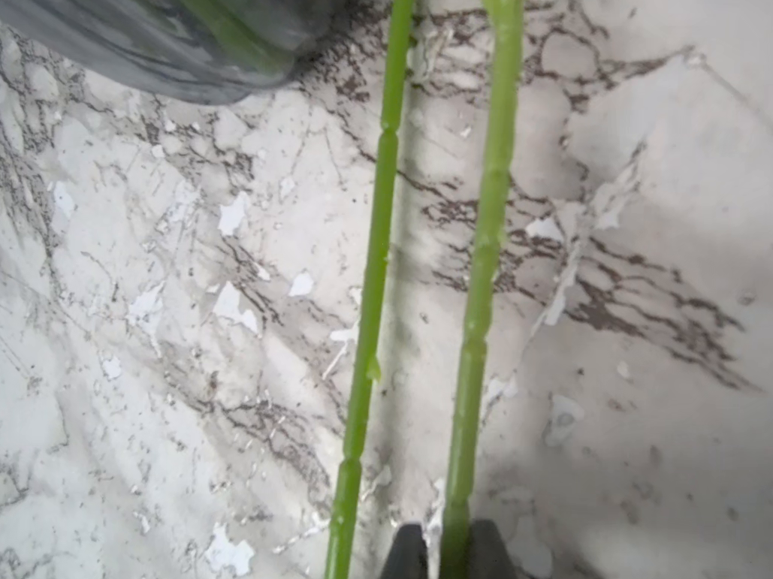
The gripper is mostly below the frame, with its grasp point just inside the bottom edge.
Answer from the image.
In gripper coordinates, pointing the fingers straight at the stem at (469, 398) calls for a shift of 1 cm right and 2 cm up.
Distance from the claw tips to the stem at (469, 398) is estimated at 3 cm.
